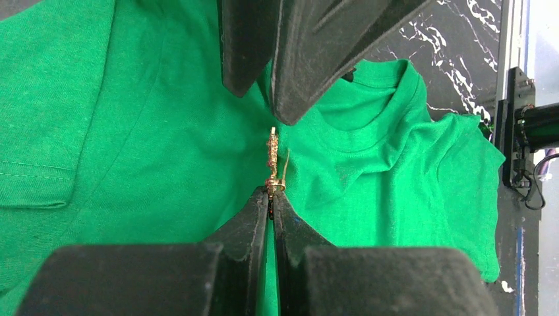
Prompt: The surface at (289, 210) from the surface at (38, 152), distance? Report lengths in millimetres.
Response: 123 mm.

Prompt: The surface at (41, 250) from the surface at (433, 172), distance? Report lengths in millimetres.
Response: 318 mm.

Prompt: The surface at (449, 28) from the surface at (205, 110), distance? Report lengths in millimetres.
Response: 351 mm.

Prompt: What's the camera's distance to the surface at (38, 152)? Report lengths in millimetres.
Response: 134 mm.

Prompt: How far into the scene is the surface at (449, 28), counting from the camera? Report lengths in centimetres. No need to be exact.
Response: 36 cm.

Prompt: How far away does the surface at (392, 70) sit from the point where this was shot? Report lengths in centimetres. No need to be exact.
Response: 28 cm.

